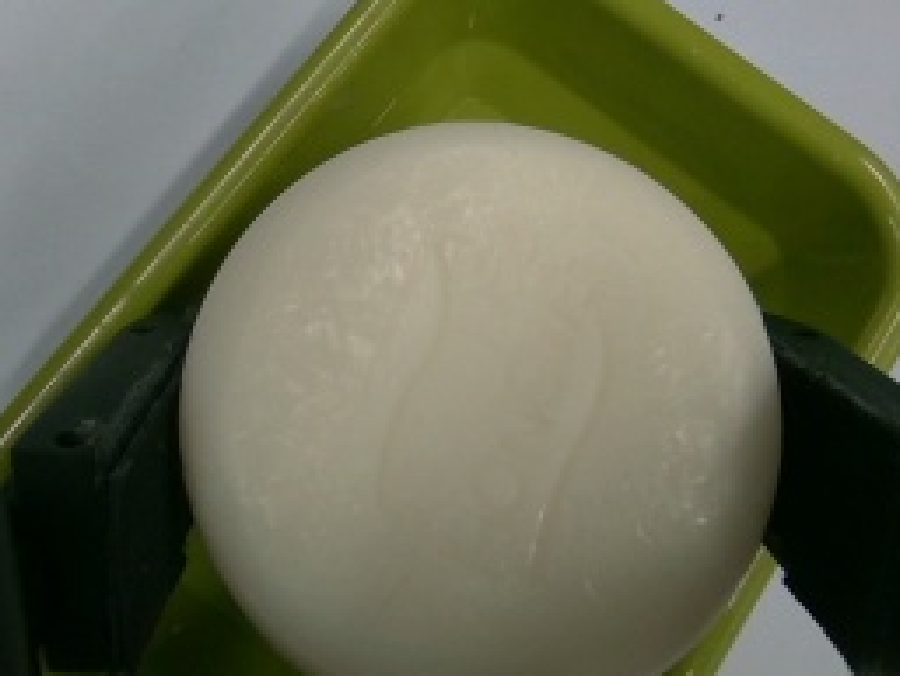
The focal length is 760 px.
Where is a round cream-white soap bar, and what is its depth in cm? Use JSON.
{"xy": [481, 401], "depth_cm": 7.4}
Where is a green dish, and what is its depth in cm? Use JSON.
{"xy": [502, 26], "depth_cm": 13.1}
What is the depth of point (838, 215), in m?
0.12
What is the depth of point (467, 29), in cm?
13.2
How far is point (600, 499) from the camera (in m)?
0.07
